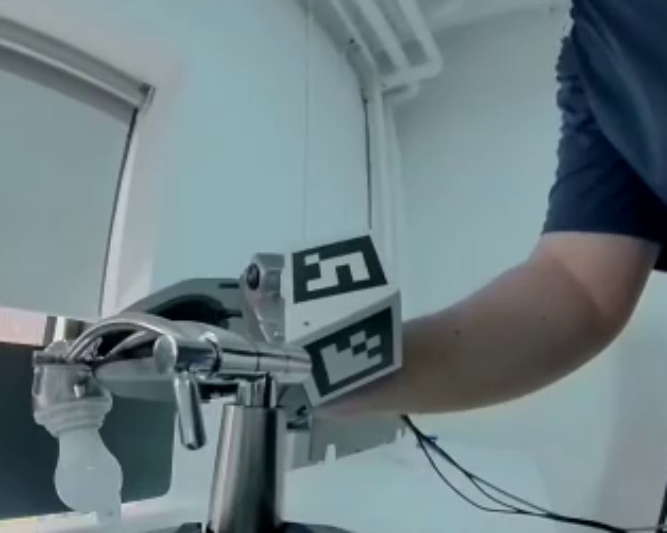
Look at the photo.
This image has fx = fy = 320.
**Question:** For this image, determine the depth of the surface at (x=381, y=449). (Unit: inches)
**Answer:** 41.8 in.

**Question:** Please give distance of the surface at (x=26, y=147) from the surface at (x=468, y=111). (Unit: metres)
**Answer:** About 2.046 m apart.

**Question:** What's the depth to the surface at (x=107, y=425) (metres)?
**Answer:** 0.339 m from the camera.

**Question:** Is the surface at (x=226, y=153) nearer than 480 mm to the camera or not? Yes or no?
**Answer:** no

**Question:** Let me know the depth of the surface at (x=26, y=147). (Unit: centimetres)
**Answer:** Close to 53.2 cm.

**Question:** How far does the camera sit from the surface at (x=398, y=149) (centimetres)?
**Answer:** 197.2 cm, roughly.

